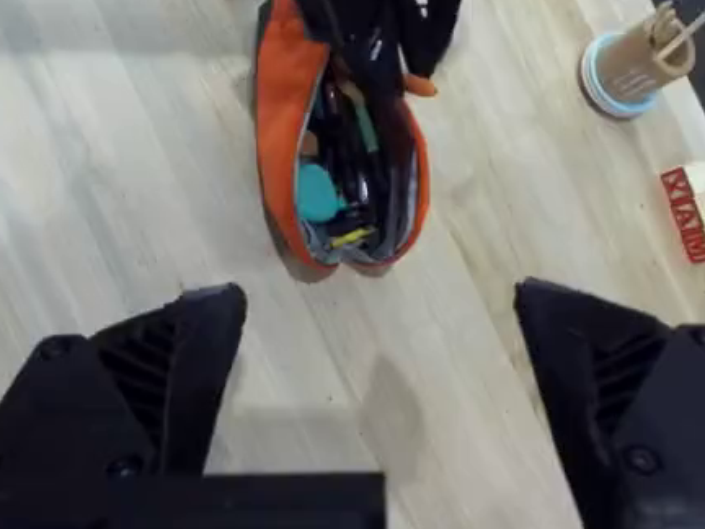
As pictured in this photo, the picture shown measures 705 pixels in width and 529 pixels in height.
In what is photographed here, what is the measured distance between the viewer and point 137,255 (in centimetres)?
43.1

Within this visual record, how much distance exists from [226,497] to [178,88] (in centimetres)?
41.2

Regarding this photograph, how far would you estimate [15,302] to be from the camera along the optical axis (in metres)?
0.407

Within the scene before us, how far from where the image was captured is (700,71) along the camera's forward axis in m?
1.723

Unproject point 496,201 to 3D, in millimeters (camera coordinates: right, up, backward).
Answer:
(125, 54, -510)

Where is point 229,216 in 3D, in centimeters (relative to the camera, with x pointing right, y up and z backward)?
(-9.2, 3.6, -45.0)

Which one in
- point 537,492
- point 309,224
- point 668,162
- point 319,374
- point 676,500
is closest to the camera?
point 676,500

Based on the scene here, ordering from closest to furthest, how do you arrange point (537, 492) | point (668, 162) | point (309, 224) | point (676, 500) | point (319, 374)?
point (676, 500), point (309, 224), point (319, 374), point (537, 492), point (668, 162)

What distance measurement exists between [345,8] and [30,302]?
29.1 cm

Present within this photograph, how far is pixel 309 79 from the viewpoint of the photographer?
0.382 m

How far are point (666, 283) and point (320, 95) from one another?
0.362m

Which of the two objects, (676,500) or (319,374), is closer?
(676,500)

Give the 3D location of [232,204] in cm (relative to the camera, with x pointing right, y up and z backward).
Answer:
(-9.0, 4.5, -45.2)

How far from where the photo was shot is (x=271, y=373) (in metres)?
0.444

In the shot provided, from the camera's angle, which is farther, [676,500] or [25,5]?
[25,5]

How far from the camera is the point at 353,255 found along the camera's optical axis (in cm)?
42.9

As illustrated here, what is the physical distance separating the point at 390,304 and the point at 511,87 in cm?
22.9

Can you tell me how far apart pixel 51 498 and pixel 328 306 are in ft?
1.182

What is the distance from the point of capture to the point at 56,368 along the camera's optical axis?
0.133 metres

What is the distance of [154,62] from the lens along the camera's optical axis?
17.75 inches

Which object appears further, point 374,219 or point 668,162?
point 668,162

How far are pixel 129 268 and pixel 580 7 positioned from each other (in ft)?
1.546

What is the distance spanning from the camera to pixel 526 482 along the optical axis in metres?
0.483
